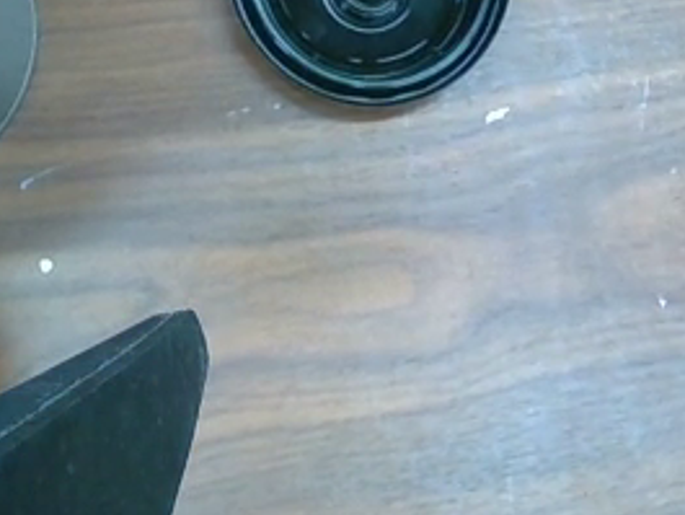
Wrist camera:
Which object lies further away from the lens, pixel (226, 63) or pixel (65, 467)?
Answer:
pixel (226, 63)
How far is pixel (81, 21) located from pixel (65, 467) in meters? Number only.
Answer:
0.245
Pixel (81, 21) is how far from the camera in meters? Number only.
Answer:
0.335
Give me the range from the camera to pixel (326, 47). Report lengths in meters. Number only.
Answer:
0.331
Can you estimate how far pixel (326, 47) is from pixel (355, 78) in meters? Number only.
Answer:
0.017
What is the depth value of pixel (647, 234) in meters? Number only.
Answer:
0.346
